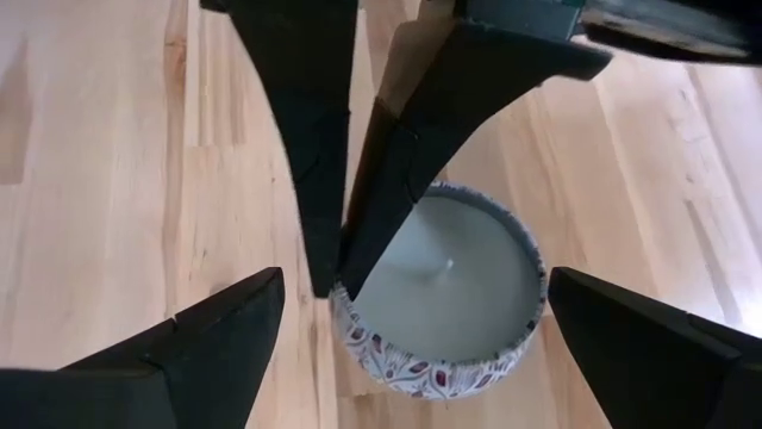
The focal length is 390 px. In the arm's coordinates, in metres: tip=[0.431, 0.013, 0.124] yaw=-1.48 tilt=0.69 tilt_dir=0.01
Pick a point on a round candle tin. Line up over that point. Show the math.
Round candle tin: at (447, 292)
Going straight down, the gripper lands at: (426, 281)
Gap right in the picture ~ 0.005 m
Gap up in the picture ~ -0.003 m
Picture right, in the arm's axes = (cos(yaw), sin(yaw)) = (cos(-1.48), sin(-1.48)) = (0.091, -0.996)
Picture up, in the arm's axes = (-sin(yaw), cos(yaw)) = (0.996, 0.091)
Move = gap right * picture right + gap up * picture up = 0.005 * (0.091, -0.996) + (-0.003) * (0.996, 0.091) = (-0.003, -0.005) m
New position = tip + move = (0.431, 0.013) + (-0.003, -0.005) = (0.428, 0.008) m
Distance to move = sqrt((-0.003)**2 + (-0.005)**2) = 0.006 m
Lined up before the move (within 0.02 m)? 0.006 < 0.02, so yes
